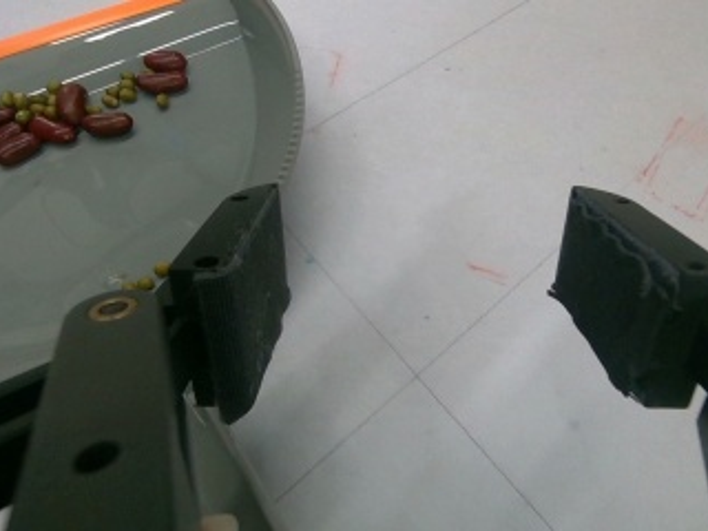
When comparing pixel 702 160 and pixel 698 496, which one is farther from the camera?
pixel 702 160

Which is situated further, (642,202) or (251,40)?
(251,40)

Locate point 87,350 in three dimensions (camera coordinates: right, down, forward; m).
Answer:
(-0.036, 0.012, 0.068)

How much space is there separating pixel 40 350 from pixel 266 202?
89 mm

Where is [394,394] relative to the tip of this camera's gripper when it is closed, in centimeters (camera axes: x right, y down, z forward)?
(-0.2, 4.1, 3.0)

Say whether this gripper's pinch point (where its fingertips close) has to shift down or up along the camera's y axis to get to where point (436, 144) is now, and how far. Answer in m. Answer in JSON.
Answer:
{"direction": "up", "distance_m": 0.040}

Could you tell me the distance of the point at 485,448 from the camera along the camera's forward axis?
13.0 centimetres

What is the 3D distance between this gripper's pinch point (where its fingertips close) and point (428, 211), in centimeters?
5.9

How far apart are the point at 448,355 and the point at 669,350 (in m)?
0.07

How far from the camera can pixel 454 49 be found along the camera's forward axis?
197 millimetres

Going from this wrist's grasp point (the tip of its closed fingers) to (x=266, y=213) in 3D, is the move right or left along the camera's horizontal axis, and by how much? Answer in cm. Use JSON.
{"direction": "left", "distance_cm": 3.1}

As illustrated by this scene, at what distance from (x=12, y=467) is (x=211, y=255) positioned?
39 mm

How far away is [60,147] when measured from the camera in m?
0.17

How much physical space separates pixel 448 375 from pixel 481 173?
2.93 inches

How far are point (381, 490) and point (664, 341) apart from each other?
3.21 inches

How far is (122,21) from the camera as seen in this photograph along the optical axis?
20.0 centimetres

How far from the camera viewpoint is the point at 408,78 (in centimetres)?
19.0

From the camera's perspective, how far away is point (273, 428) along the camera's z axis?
13.3 cm

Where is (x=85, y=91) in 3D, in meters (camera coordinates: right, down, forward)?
(-0.096, -0.063, 0.181)

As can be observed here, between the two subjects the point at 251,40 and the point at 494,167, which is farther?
the point at 251,40

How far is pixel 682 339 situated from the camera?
0.07 meters

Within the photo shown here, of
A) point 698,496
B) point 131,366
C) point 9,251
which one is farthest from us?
point 9,251

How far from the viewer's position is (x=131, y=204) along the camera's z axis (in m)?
0.16

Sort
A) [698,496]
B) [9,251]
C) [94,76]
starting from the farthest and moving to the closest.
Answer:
[94,76], [9,251], [698,496]

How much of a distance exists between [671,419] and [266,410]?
117mm

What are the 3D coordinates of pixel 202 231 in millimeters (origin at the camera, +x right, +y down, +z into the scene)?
(-28, -6, 91)

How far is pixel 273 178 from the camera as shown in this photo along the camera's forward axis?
6.43 inches
